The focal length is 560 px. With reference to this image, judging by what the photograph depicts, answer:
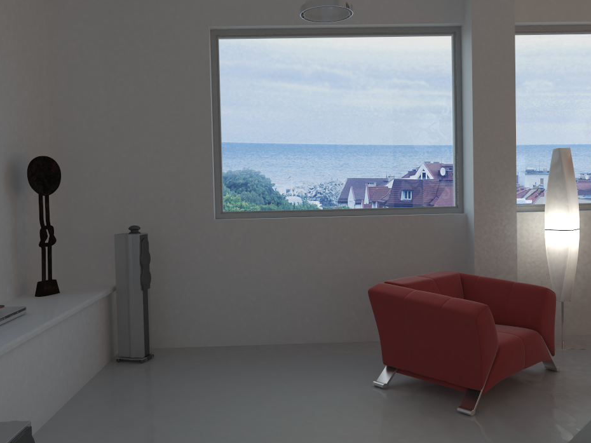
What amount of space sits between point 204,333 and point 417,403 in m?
2.30

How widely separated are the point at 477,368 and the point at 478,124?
2.43 meters

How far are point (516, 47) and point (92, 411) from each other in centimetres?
486

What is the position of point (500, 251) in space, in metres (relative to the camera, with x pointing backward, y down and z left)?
(-5.18, 0.28, -1.89)

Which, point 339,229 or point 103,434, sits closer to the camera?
point 103,434

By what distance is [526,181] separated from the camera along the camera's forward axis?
5488 millimetres

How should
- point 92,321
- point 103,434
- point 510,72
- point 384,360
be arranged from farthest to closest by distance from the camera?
1. point 510,72
2. point 92,321
3. point 384,360
4. point 103,434

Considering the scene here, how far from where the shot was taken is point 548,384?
410 cm

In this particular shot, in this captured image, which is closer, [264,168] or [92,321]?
[92,321]

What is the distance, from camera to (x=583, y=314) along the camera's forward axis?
5433 millimetres

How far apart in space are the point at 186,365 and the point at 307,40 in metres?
3.18

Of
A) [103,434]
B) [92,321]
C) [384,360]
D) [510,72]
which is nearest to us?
[103,434]

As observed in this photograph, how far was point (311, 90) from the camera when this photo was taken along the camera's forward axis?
5.40 m

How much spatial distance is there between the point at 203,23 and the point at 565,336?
4535mm

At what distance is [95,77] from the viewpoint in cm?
522

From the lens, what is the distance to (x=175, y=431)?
3457 millimetres

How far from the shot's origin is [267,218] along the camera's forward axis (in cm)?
537

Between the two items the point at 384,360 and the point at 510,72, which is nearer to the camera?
the point at 384,360

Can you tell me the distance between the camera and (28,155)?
481 cm

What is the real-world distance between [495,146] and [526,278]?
132 cm

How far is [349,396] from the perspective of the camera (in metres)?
3.97

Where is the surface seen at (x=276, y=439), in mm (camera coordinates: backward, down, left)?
(-3300, 1268, 109)

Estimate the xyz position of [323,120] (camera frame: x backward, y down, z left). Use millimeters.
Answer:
(-5415, -974, -267)
